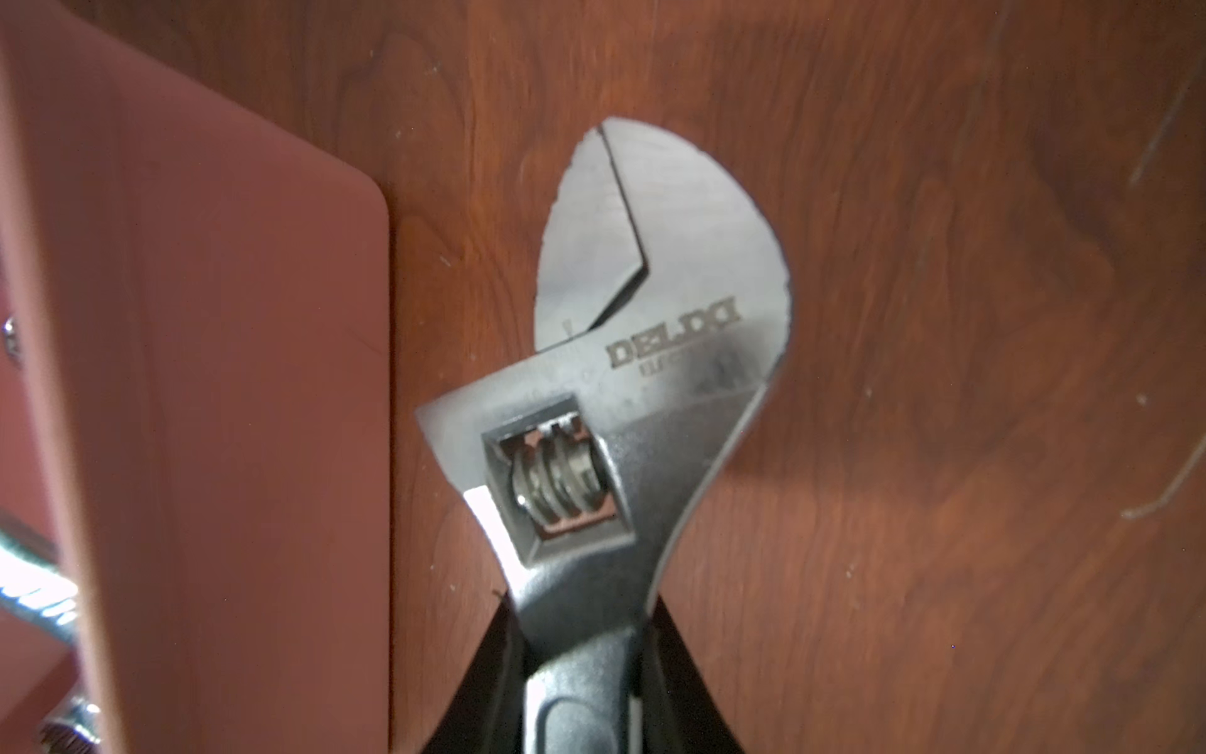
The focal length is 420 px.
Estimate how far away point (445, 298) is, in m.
0.125
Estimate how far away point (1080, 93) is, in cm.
9.4
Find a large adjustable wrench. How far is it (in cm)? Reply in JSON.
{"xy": [584, 446], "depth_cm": 6.8}
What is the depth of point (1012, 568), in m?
0.117
